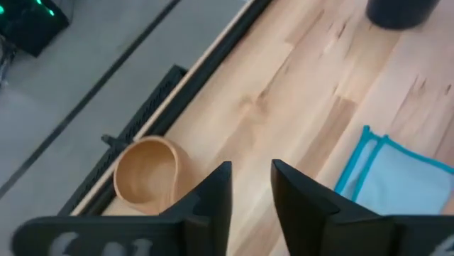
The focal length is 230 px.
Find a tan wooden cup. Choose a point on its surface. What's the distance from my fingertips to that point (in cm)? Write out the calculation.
Where the fingertips would meet: pixel (250, 170), depth ≈ 11.0 cm
Tan wooden cup: pixel (153, 174), depth ≈ 34.0 cm
Forward = object depth - fingertip depth = 34.0 - 11.0 = 23.0 cm
Right of the fingertips ≈ -12.2 cm
Down from the fingertips ≈ 4.6 cm
Straight-line distance = √(forward² + right² + down²) = √(23.0² + (-12.2)² + 4.6²) = 26.4 cm
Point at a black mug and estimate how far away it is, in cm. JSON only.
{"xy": [394, 14], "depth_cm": 33.2}
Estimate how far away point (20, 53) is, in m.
2.186
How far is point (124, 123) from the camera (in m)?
1.532
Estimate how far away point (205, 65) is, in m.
0.399
